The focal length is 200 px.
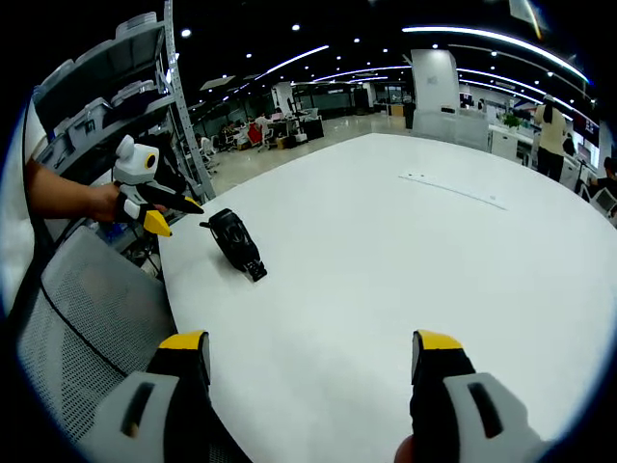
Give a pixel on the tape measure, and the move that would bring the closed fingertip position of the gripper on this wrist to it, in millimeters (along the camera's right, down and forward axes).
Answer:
(234,242), offset (-118, -56, 159)

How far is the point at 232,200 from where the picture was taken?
1.802 ft

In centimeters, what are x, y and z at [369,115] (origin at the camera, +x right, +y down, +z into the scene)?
(170.5, -366.4, 510.0)

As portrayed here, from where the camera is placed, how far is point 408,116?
3.999m

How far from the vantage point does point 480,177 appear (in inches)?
16.90

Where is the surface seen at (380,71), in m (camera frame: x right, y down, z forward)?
(2.025, -4.967, 4.310)

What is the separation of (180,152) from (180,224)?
1045mm

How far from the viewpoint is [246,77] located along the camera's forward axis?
4.236 meters

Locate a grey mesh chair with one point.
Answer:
[106, 299]

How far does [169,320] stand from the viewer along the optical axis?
0.814 feet

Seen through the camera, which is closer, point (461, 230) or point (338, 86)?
point (461, 230)

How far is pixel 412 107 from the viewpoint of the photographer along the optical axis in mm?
3918

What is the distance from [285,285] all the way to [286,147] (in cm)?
429.1

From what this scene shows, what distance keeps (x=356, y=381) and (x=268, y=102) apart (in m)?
6.623

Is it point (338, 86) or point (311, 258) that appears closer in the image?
point (311, 258)

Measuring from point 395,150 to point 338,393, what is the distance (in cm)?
77.4

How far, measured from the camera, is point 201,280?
0.989ft

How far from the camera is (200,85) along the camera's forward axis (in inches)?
141.77

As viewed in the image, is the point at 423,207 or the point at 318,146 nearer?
the point at 423,207
